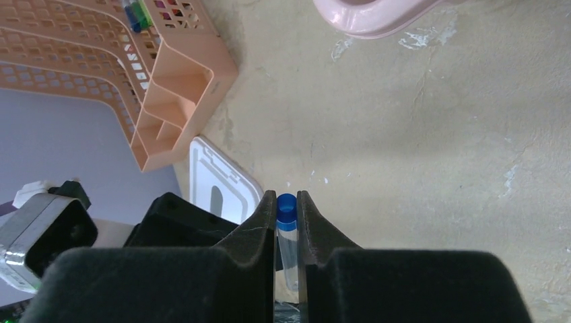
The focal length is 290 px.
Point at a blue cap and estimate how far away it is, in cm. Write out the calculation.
Position in the image: (286, 198)
Endpoints: (286, 193), (286, 231)
Apparent size = 231 − 193 = 38 px
True size ≈ 1.7 cm
Depth = focal length × true size ÷ apparent size = 290 × 1.7 ÷ 38 = 13.0 cm
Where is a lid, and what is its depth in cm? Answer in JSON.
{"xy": [227, 192], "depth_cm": 52.1}
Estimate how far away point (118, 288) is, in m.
0.032
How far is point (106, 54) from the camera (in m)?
0.580
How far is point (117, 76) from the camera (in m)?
0.576
